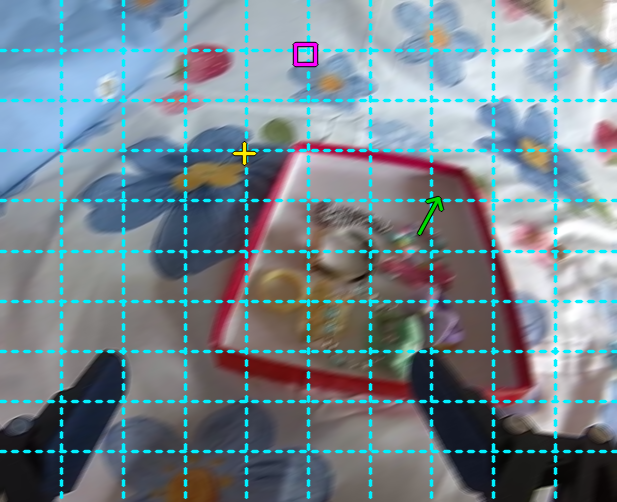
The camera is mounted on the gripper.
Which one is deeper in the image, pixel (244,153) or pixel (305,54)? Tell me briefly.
Pixel (305,54), by depth.
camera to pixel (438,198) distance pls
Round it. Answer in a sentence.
I'd estimate 0.38 metres.
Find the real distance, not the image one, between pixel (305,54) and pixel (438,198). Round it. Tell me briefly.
Looks like 0.37 metres.
